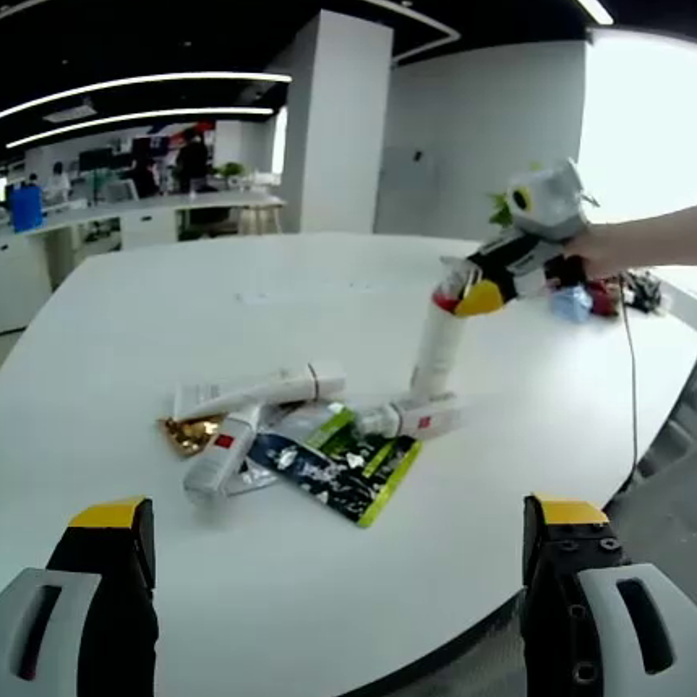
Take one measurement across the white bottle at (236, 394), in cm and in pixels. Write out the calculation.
Actual size ≈ 18.9 cm
Opposite edges: (173, 406), (344, 375)
Apparent size = √((344 - 173)² + (406 - 375)²) = 174 px
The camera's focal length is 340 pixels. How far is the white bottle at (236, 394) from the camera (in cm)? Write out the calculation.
Depth = focal length × actual size / apparent size = 340 × 18.9 / 174 = 36.9 cm
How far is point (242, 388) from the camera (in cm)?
35.0
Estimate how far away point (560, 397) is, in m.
0.410
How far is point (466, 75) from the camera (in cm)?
204.5
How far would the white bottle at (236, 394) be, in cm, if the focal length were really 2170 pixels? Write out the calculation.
Depth = focal length × actual size / apparent size = 2170 × 18.9 / 174 = 235.7 cm
